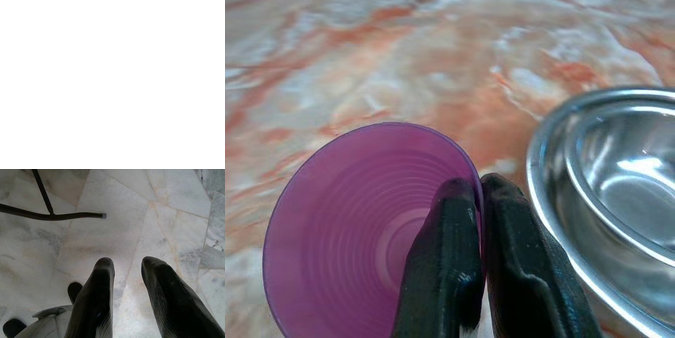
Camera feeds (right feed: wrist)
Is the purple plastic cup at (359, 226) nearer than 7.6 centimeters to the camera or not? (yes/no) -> No
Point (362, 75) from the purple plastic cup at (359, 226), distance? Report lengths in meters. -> 0.229 meters
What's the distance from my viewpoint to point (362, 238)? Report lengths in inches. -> 5.6 inches
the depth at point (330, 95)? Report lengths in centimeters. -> 29.9 centimeters
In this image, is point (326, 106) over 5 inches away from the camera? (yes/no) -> Yes
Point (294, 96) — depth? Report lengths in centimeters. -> 30.4 centimeters
